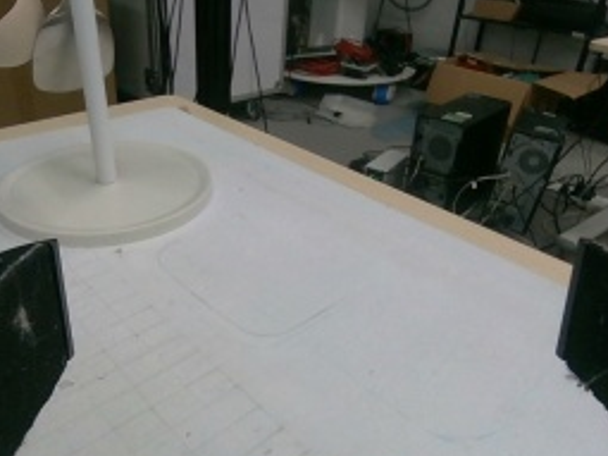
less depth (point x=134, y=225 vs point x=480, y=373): Point x=480, y=373
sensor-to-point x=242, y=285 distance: 0.395 m
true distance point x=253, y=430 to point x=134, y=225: 0.225 m
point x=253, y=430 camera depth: 0.283 m
